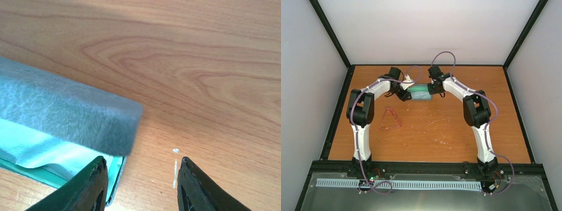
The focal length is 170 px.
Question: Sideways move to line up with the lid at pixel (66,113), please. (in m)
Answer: It's 0.03m left.

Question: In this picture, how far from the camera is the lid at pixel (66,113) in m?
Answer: Approximately 0.07m.

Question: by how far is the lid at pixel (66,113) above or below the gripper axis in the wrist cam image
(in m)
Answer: Nudge it 0.04m up.

